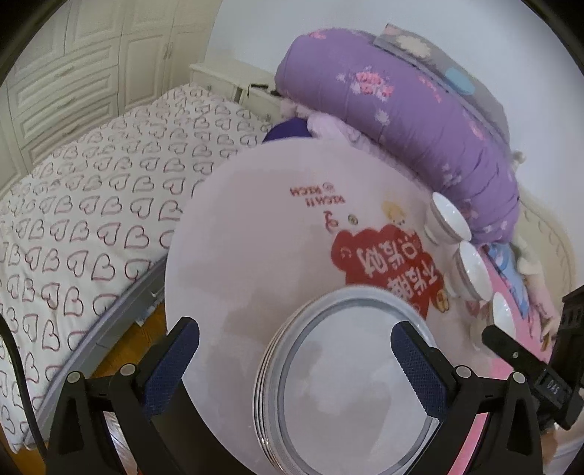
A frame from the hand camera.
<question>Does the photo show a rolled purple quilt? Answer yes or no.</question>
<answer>yes</answer>
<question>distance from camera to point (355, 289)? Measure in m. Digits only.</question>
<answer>0.224</answer>
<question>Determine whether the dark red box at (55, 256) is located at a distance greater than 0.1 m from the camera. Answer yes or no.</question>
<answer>not in the image</answer>
